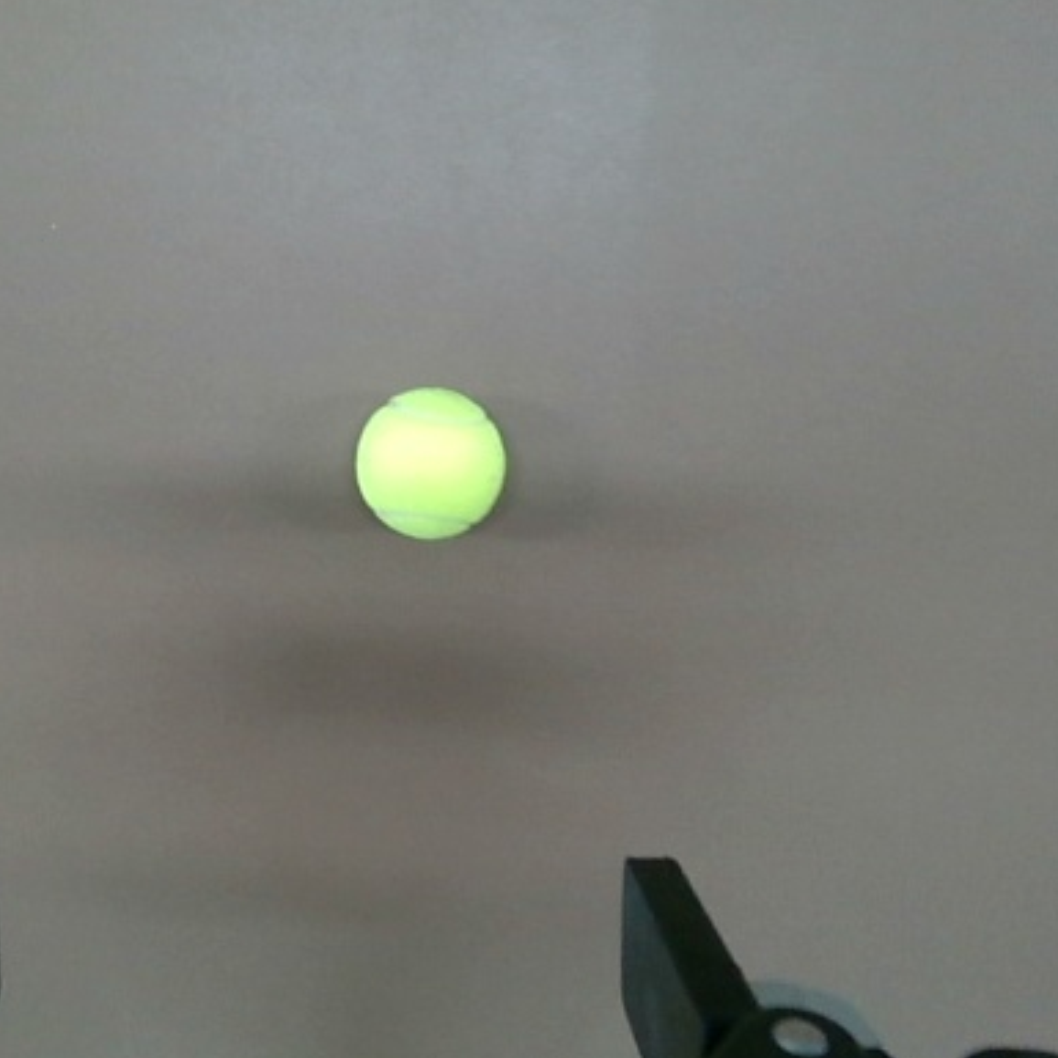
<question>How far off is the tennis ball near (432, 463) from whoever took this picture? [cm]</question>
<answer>45.4 centimeters</answer>
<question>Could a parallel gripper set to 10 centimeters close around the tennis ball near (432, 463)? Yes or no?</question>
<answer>yes</answer>
